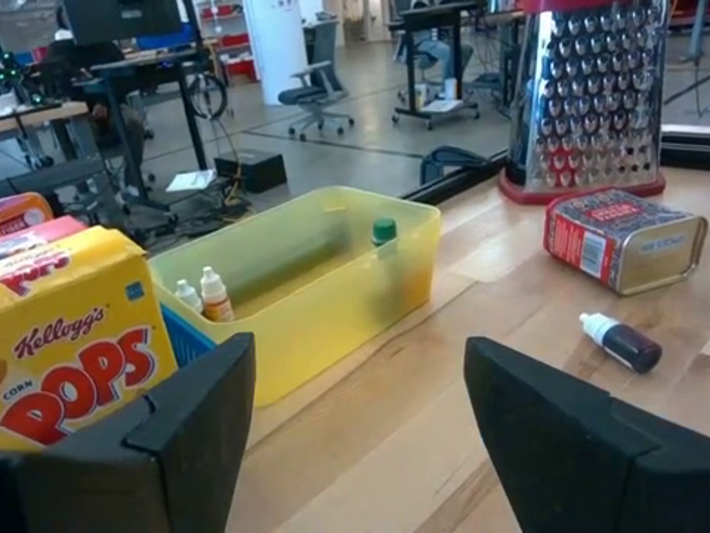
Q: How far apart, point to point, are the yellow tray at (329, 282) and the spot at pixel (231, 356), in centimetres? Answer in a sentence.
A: The spot at pixel (231, 356) lies at a distance from the yellow tray at (329, 282) of about 19 cm.
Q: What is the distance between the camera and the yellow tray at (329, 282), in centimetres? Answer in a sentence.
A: From the viewpoint of this photo, the yellow tray at (329, 282) is 28 cm away.
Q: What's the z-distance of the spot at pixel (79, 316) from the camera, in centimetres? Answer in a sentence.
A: The depth of the spot at pixel (79, 316) is 18 cm.
